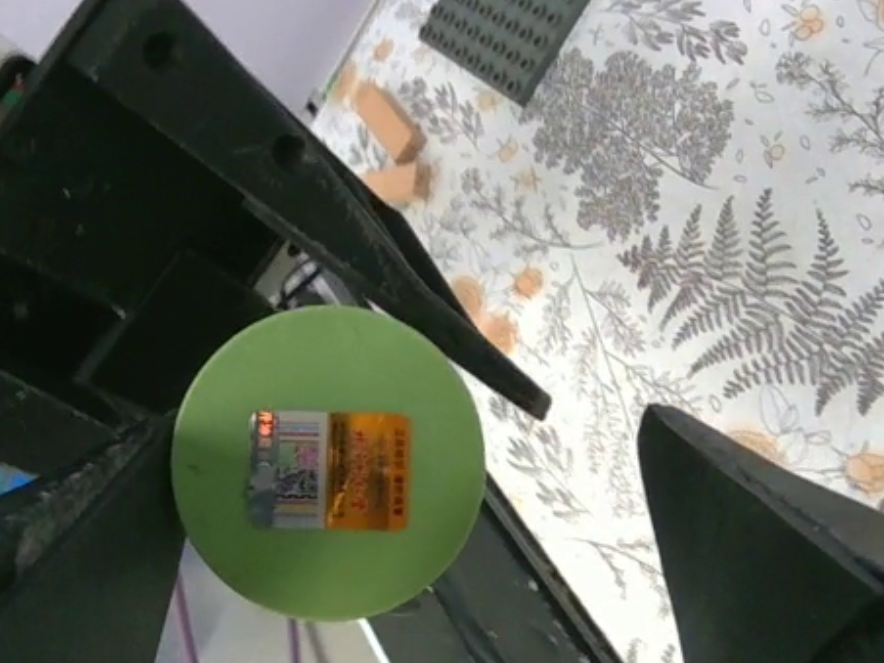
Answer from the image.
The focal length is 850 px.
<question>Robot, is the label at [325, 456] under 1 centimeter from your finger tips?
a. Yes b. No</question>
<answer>b. No</answer>
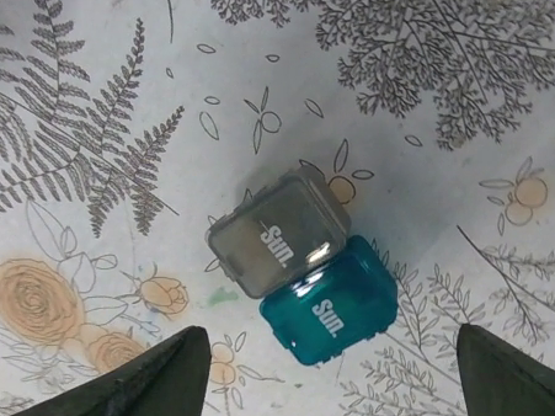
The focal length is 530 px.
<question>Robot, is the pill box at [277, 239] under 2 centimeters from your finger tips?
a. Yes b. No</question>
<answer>b. No</answer>
